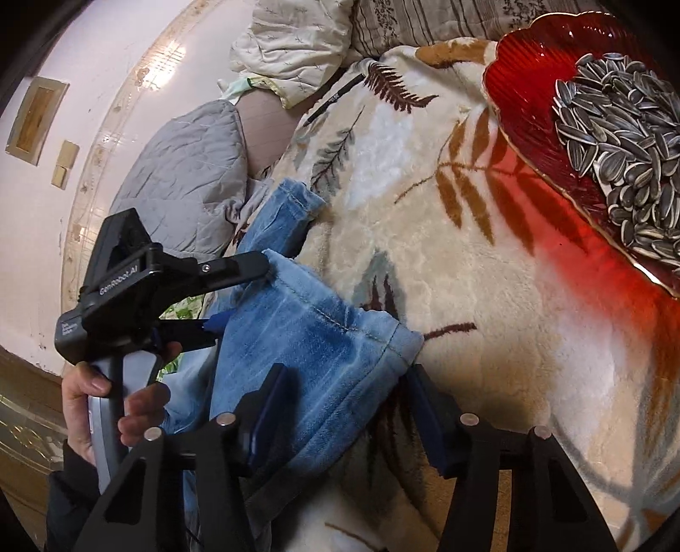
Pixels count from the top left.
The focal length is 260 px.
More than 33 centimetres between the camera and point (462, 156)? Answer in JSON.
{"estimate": false}

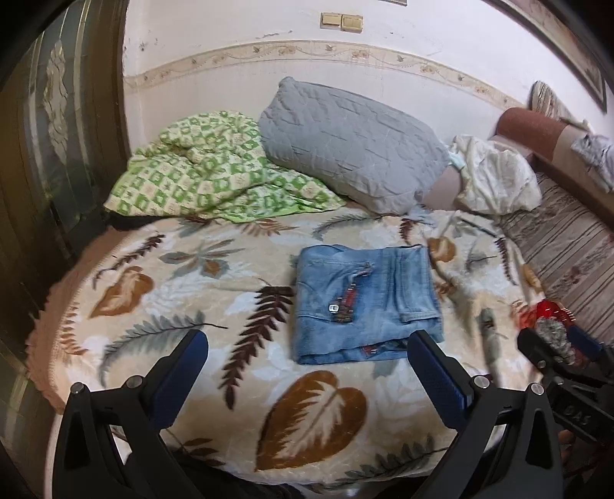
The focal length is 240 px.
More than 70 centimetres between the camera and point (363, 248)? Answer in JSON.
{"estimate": false}

